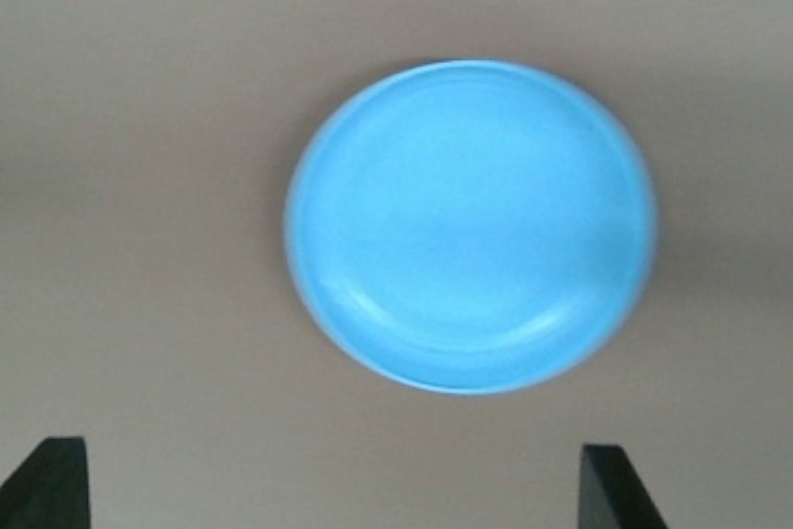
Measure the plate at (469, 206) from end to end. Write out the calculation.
True size ≈ 20.1 cm
Edges: (286, 226), (653, 226)
Size in the image = 653 - 286 = 367 px
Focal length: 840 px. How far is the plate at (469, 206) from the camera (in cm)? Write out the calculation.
Depth = focal length · true size / size in the image = 840 · 20.1 / 367 = 46.0 cm
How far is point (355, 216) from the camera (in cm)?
47.7
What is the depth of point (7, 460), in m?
0.54
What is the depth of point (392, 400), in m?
0.52
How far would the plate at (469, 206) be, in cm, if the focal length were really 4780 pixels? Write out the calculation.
Depth = focal length · true size / size in the image = 4780 · 20.1 / 367 = 261.8 cm
